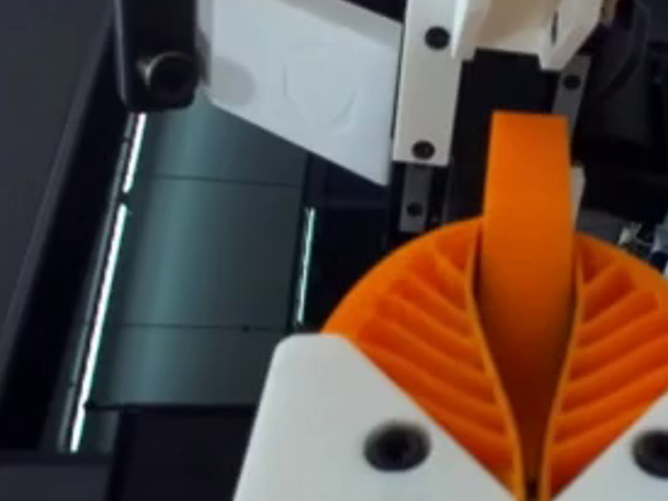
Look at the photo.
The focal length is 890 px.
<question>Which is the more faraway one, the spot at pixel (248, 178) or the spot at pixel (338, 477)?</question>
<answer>The spot at pixel (248, 178)</answer>
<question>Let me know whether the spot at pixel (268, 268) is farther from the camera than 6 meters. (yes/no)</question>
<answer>No</answer>
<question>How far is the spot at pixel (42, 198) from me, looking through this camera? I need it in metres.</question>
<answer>2.83 meters</answer>
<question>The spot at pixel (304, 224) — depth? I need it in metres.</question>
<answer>3.44 meters</answer>
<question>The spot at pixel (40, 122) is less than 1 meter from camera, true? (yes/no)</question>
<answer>No</answer>
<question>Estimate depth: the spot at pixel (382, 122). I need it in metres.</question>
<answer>0.34 meters</answer>
